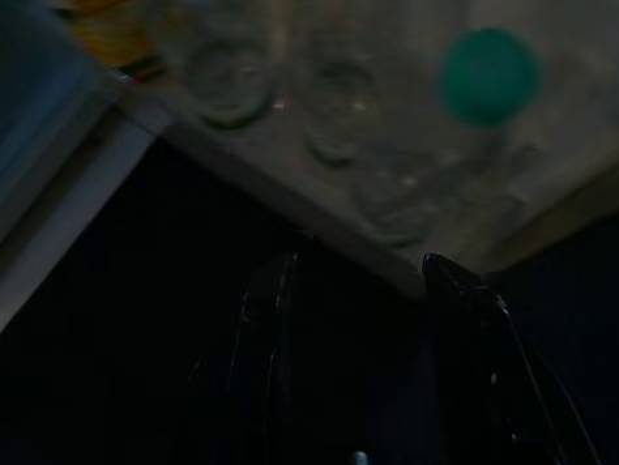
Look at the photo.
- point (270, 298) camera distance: 0.087 metres
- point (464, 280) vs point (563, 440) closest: point (563, 440)
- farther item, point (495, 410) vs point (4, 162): point (4, 162)
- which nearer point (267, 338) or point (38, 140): point (267, 338)
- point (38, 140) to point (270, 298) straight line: 0.497 metres
